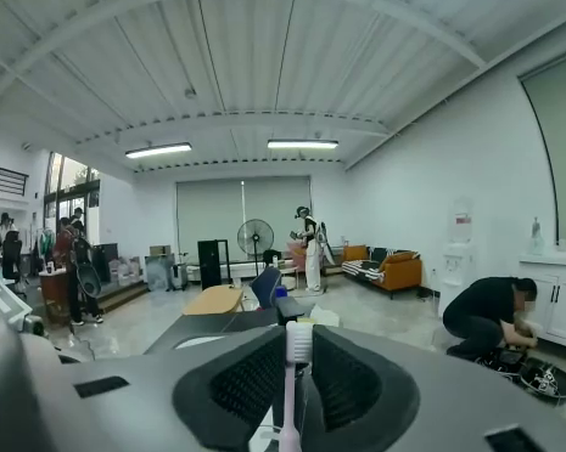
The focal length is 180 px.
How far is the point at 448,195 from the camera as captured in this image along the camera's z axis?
1.87 metres

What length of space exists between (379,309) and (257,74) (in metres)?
3.24

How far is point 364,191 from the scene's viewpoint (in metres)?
3.90

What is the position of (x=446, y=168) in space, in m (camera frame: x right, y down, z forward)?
(2.151, -0.811, 1.862)

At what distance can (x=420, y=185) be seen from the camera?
2346 millimetres

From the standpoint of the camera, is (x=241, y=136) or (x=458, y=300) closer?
(x=458, y=300)

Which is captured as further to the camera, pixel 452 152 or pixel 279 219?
pixel 279 219

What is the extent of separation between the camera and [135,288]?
11.134 ft

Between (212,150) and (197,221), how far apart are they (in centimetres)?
176.4

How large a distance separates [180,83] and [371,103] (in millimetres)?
2542

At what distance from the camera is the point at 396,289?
2.31 meters

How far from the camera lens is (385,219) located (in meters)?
3.23

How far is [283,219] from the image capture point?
4.56 m

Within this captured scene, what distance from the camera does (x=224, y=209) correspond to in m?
4.46

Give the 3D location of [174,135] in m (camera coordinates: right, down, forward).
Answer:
(-1.711, -1.419, 2.559)

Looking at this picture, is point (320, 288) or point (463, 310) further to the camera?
point (320, 288)

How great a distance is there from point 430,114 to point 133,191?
6.48 m

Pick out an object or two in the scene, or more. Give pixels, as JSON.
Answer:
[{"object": "person", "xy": [492, 317]}, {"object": "pink toothbrush", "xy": [290, 425]}]
